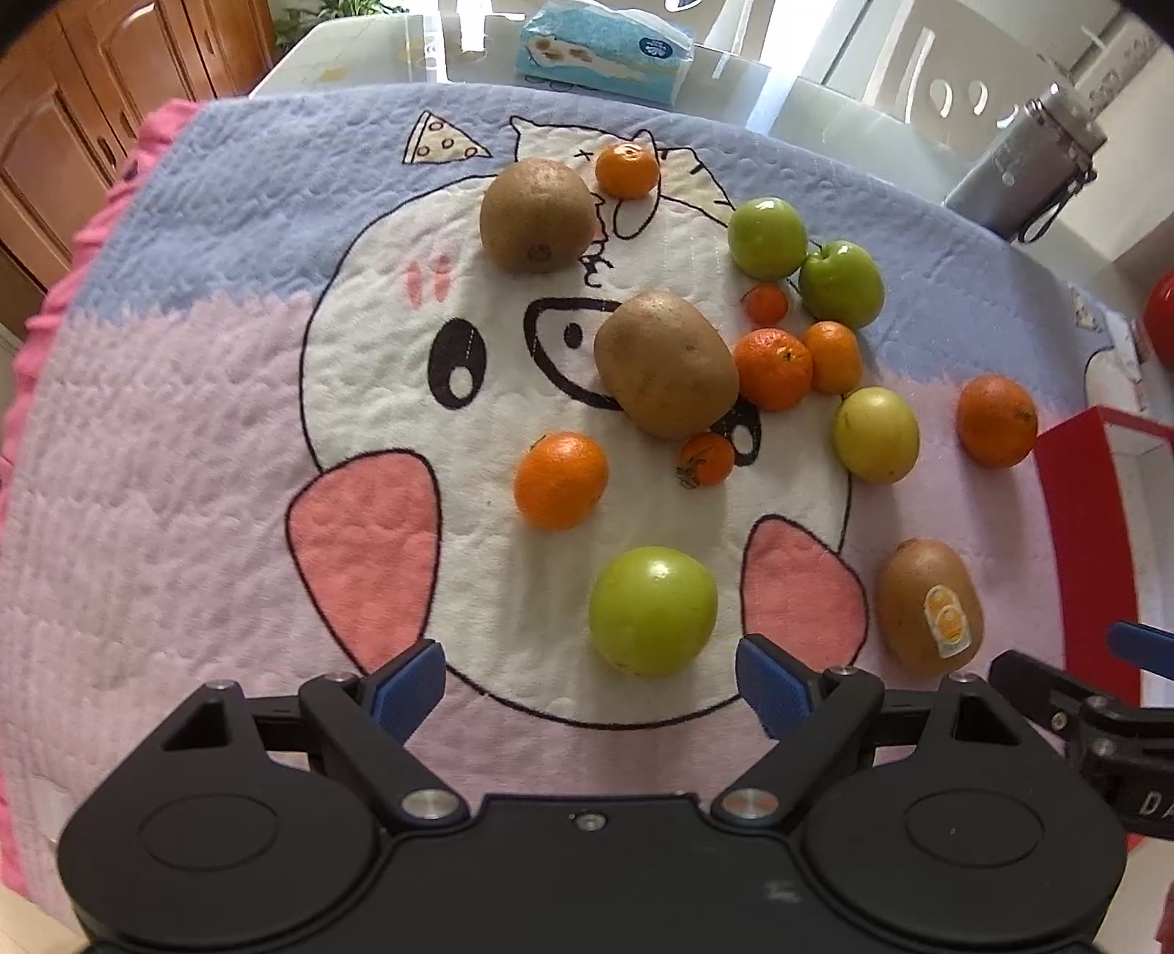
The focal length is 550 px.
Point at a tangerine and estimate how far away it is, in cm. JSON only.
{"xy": [560, 478], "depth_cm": 20.6}
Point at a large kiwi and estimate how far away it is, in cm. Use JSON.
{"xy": [540, 207], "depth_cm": 22.7}
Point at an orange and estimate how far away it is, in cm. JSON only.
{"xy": [996, 422], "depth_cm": 24.9}
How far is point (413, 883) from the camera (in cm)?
4.6
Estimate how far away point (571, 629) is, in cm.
22.2
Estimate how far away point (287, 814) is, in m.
0.052
